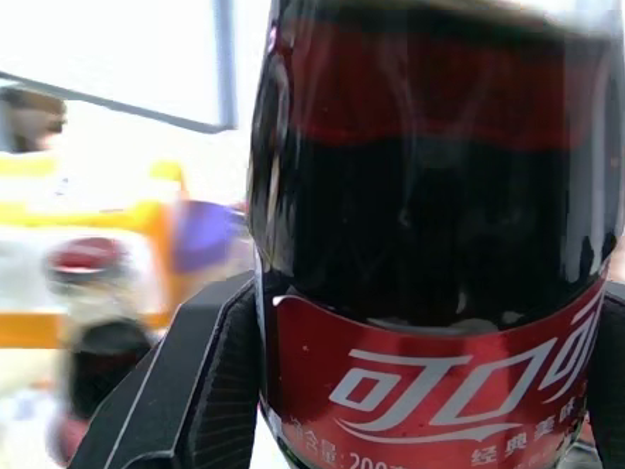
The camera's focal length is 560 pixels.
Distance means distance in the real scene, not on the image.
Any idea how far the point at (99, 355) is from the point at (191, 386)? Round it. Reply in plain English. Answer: The 3D distance between the point at (99, 355) and the point at (191, 386) comes to 19cm.
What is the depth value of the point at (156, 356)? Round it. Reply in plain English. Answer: The picture puts the point at (156, 356) at a depth of 7cm.
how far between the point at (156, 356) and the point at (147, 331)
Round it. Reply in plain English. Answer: From the point at (156, 356) to the point at (147, 331) it is 19cm.
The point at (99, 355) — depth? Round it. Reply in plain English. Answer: From where the picture was taken, the point at (99, 355) is about 23cm away.
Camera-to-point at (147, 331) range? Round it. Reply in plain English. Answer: The distance between the lens and the point at (147, 331) is 25cm.
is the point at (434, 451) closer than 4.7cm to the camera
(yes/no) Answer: No.
